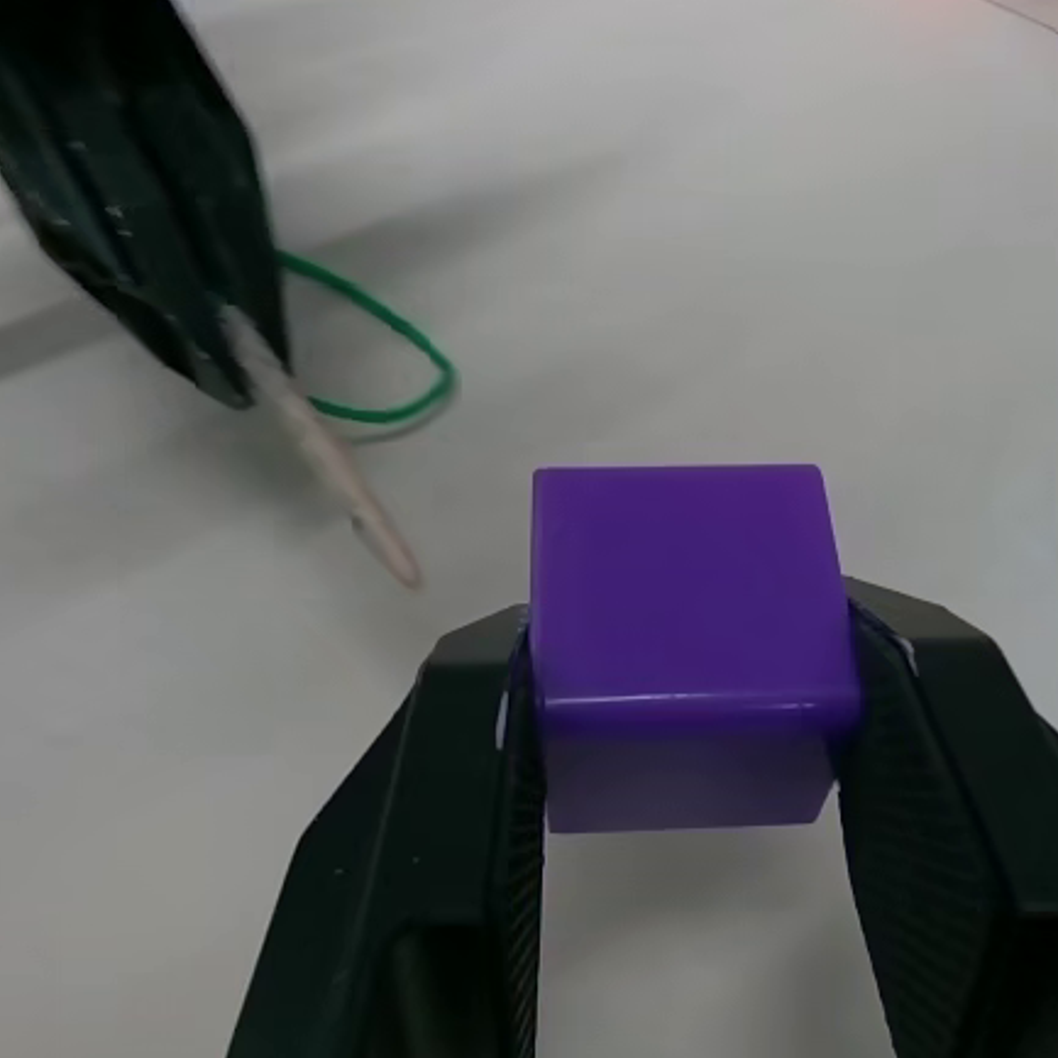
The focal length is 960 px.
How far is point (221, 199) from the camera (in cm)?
13.6
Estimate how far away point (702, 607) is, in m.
0.085
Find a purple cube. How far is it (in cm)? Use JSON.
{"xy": [690, 614], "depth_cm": 8.4}
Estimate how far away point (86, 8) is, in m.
0.136
